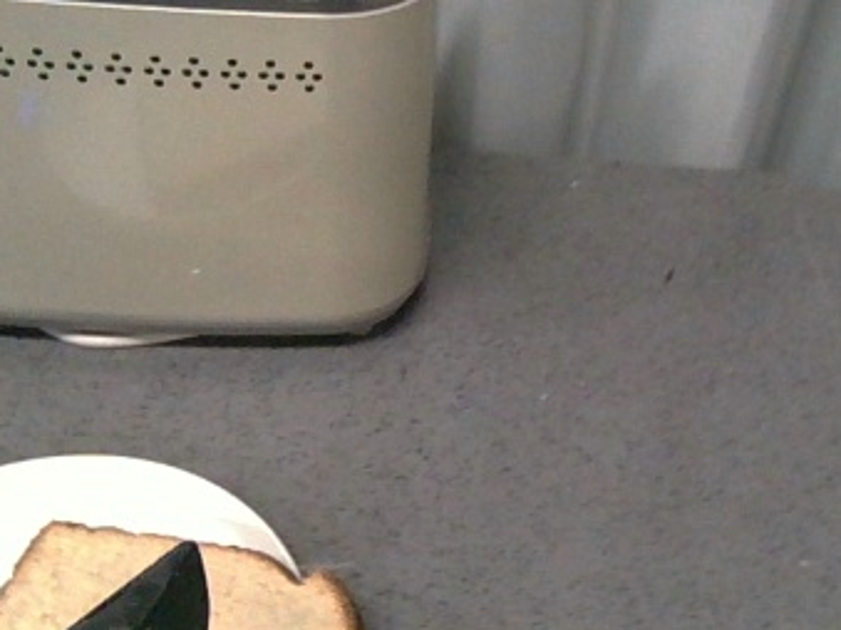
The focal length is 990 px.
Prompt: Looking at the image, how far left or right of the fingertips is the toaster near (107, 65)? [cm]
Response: 15.4cm left

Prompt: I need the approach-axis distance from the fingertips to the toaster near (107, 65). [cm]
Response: 27.7cm

